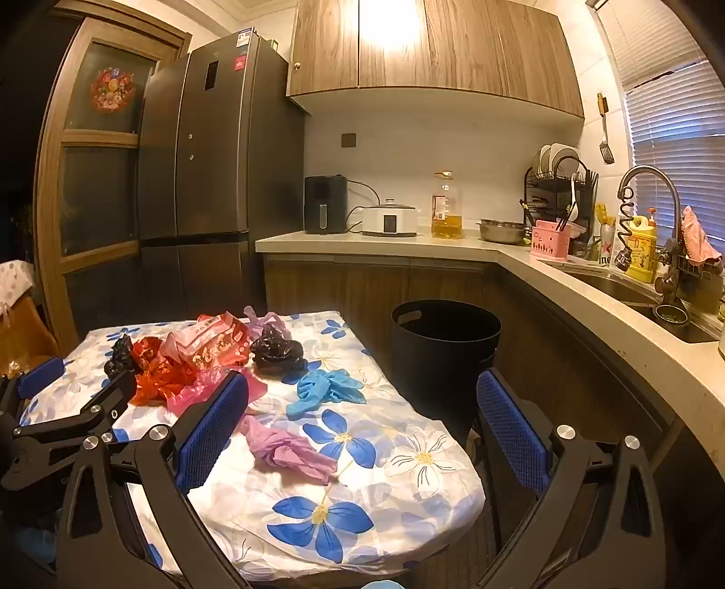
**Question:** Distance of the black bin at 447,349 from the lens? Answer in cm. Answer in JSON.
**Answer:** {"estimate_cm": 43.1}

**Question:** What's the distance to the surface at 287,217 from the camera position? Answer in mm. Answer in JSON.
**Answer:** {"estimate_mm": 1390}

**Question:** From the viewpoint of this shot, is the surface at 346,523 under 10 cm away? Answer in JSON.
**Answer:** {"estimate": false}

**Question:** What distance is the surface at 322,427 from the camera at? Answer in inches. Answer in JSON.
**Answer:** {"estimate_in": 13.4}

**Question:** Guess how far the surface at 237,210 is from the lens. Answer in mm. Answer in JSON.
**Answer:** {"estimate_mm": 962}

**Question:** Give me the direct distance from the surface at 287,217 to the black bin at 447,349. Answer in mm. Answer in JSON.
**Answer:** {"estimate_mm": 1199}

